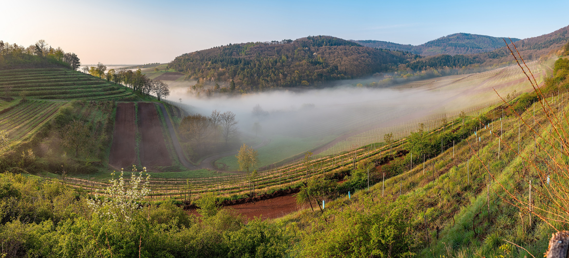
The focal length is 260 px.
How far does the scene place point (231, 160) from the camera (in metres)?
57.8

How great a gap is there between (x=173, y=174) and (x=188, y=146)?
14582 mm

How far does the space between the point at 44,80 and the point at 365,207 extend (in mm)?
99515

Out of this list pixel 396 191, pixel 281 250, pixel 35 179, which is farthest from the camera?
pixel 35 179

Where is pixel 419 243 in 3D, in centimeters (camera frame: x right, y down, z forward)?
(508, 430, 974)

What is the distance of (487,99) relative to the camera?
235 feet

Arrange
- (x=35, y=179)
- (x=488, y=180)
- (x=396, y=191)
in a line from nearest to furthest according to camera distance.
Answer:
(x=488, y=180) → (x=396, y=191) → (x=35, y=179)

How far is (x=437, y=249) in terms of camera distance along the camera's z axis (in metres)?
8.63

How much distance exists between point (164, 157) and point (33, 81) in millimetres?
51943

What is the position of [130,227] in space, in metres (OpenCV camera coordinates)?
(-6.50, 4.16, 10.87)

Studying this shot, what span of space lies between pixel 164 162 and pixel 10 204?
1514 inches

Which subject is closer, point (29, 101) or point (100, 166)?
point (100, 166)

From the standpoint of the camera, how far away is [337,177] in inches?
1263

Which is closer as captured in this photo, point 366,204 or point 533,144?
point 366,204

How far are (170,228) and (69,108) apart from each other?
5955 cm

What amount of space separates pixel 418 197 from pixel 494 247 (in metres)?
7.48

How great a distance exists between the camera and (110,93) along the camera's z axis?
262 ft

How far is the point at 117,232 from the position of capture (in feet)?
33.5

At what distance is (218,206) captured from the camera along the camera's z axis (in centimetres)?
2659

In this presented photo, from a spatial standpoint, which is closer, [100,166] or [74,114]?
[100,166]

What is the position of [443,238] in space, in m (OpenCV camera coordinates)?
(5.65, 3.90, 9.18)

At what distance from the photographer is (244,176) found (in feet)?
150

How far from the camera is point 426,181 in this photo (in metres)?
18.2
